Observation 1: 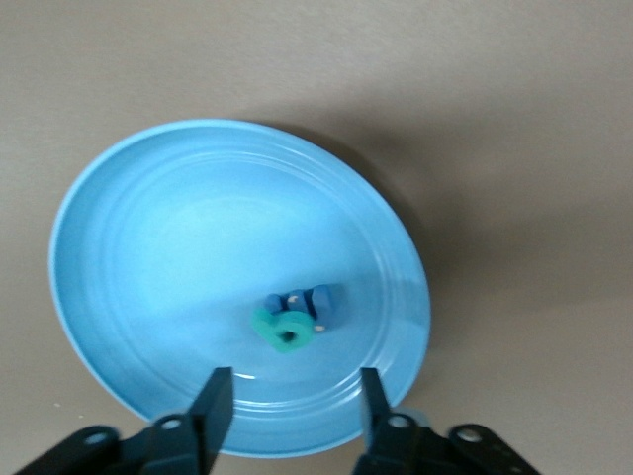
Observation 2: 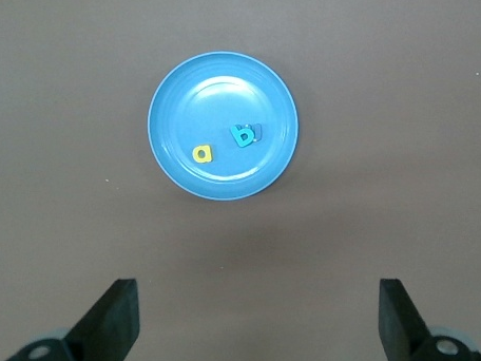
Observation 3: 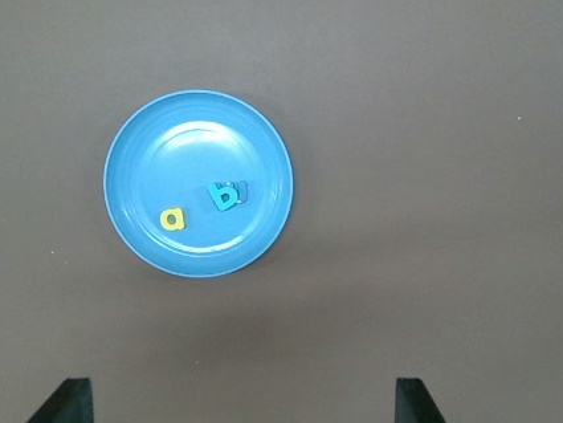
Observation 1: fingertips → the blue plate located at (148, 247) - 0.107 m
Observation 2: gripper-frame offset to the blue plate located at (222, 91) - left 0.076 m, up 0.085 m and forward 0.395 m
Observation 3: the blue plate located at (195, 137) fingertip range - 0.411 m
